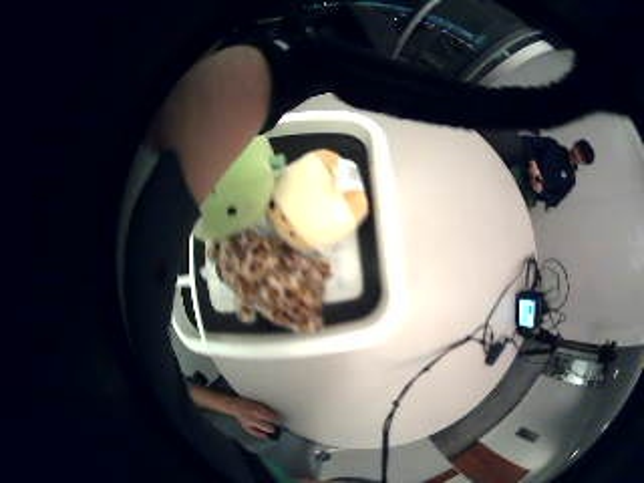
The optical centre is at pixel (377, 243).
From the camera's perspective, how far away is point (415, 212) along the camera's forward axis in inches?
13.44

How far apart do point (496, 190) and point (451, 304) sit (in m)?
0.395

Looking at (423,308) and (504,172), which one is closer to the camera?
(423,308)

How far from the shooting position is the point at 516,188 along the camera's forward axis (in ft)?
1.579

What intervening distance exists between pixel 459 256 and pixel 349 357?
1.075ft

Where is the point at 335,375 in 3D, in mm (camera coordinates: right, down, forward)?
(-87, 271, 259)

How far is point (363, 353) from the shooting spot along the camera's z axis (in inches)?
11.04

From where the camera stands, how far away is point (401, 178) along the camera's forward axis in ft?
1.126

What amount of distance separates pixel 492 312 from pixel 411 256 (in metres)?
0.315

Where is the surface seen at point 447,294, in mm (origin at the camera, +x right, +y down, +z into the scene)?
(158, 116, 339)

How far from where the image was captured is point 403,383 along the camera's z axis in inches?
11.17

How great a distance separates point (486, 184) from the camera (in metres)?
0.419

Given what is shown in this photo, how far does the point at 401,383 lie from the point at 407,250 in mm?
309

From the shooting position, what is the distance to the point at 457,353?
1.091ft

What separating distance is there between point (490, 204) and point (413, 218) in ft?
0.918

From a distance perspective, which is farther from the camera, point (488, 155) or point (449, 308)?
point (488, 155)

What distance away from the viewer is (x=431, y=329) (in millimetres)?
321

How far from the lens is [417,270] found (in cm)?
32.8

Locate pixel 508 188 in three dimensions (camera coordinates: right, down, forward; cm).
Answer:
(48.2, -20.4, 46.0)

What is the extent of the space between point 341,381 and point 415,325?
0.666 feet
